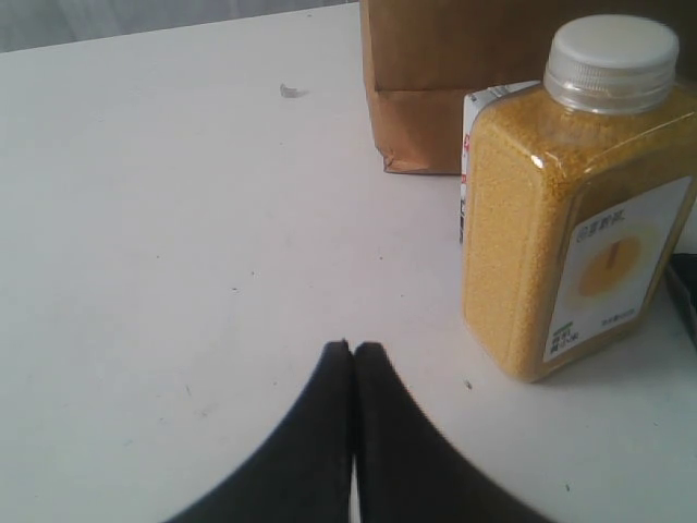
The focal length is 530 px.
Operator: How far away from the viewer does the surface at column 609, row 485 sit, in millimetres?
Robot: about 195 mm
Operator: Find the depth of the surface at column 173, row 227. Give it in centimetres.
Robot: about 33.9 cm
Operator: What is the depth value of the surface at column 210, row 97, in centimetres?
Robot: about 48.2 cm
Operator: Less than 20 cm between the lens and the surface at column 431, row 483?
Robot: yes
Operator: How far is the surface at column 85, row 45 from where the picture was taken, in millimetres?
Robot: about 619 mm
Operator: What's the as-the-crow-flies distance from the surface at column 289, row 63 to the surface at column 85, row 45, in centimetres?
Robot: about 26.6 cm
